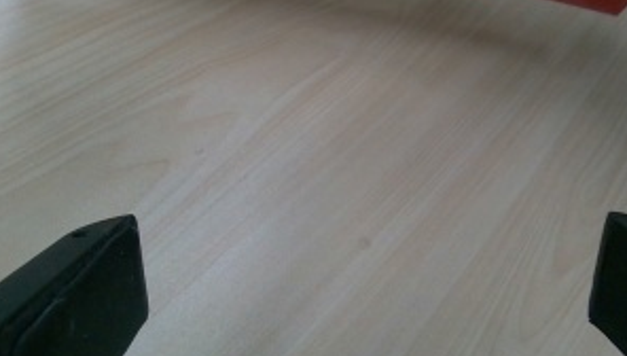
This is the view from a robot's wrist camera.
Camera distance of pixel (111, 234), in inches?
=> Maybe 3 in.
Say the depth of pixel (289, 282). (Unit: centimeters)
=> I'd say 19 cm.
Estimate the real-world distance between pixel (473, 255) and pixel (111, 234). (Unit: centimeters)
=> It's about 17 cm.
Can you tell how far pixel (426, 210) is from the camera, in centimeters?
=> 22 cm or so.
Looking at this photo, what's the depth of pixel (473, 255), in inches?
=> About 8 in from the camera.
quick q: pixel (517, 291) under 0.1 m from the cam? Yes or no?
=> no
